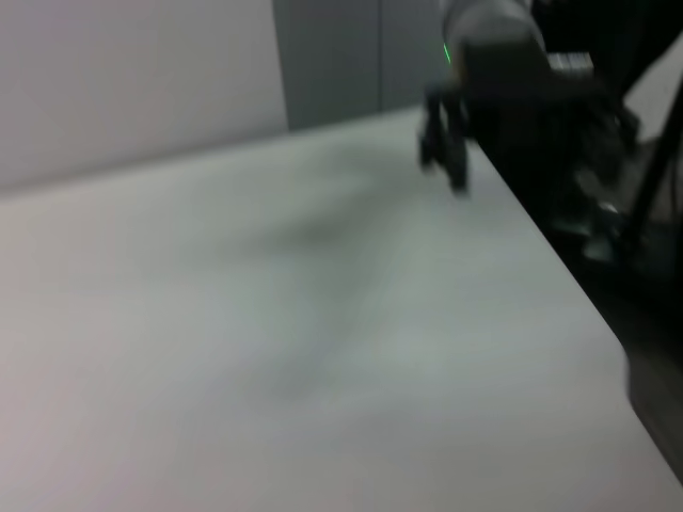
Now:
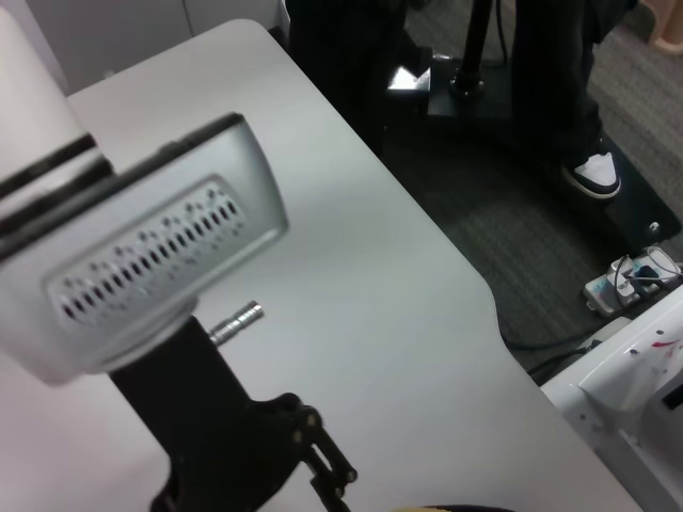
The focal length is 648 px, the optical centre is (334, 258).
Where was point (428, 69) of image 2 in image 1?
[591, 217]
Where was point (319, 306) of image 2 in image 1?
[455, 331]
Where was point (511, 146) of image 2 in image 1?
[667, 306]
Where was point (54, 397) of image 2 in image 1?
[212, 346]
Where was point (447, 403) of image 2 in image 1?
[563, 444]
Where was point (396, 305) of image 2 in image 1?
[529, 347]
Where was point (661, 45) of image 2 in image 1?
out of view
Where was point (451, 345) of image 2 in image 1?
[578, 394]
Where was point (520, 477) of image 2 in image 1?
out of view
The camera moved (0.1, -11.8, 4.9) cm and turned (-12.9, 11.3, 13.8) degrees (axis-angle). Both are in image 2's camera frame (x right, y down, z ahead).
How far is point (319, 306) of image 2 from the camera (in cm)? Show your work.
In image 1: (455, 331)
Lens distortion: small
Without the rotation = (455, 331) rotated by (12.9, -11.3, -13.8) degrees = (323, 170)
Disparity in y = 170 − 306 = -136 px
Pixels from centre = 170 − 258 = -88 px
Depth = (focal length × move down − pixels from centre × move ahead) ÷ disparity = (648 × (-11.8) − (-88) × 4.9) ÷ (-136) = (-7646.4 − (-431.2)) ÷ (-136) = -7215.2 ÷ (-136) = 53.1 cm
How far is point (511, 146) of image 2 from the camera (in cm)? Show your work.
In image 1: (667, 306)
Lens distortion: small
Without the rotation = (667, 306) rotated by (12.9, -11.3, -13.8) degrees = (509, 100)
Disparity in y = 100 − 146 = -46 px
Pixels from centre = 100 − 258 = -158 px
Depth = (focal length × move down − pixels from centre × move ahead) ÷ disparity = (648 × (-11.8) − (-158) × 4.9) ÷ (-46) = (-7646.4 − (-774.2)) ÷ (-46) = -6872.2 ÷ (-46) = 149.4 cm
